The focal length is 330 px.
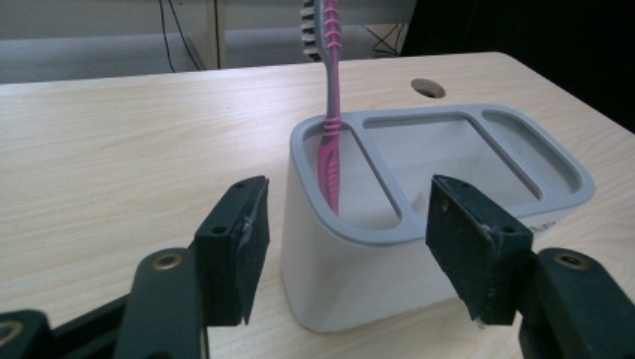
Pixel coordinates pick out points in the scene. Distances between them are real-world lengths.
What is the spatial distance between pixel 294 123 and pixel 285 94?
5.3cm

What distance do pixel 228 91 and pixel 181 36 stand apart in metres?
1.12

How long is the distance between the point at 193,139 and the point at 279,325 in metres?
0.19

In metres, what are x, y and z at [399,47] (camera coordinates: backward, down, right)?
(-1.939, -0.795, 0.487)

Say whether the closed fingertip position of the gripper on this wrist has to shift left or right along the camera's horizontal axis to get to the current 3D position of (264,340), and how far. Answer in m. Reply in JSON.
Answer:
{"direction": "left", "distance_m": 0.042}

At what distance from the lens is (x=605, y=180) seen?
362mm

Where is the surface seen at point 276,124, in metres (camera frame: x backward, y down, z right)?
(-0.335, -0.057, -0.043)

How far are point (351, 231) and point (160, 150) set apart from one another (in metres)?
0.23

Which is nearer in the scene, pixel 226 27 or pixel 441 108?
pixel 441 108

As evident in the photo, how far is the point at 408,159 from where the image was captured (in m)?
0.21

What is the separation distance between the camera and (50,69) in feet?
4.28

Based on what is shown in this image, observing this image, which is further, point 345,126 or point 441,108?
point 441,108

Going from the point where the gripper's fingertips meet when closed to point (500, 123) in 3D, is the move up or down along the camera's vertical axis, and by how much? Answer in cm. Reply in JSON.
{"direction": "up", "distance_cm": 4.2}

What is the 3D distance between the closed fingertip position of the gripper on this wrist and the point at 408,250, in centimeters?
3.5

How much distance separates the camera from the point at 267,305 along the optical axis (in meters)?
0.21

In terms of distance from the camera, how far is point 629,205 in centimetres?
34.0

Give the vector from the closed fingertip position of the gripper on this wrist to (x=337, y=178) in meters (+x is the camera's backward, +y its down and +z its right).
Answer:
(-0.049, -0.008, 0.000)

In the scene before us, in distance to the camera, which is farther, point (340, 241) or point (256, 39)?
point (256, 39)

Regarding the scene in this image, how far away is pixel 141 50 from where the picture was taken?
1.49m

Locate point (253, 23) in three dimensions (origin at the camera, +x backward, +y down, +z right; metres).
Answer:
(-1.381, -0.669, -0.272)

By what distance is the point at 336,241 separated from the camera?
120 mm

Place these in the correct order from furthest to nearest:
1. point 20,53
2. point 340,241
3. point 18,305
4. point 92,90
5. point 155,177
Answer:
1. point 20,53
2. point 92,90
3. point 155,177
4. point 18,305
5. point 340,241

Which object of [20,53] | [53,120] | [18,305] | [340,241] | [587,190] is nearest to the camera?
[340,241]

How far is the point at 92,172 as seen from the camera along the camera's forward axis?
256 mm

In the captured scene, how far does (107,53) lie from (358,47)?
4.239 ft

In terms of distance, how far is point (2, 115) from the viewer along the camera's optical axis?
28.1cm

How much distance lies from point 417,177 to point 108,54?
1667 mm
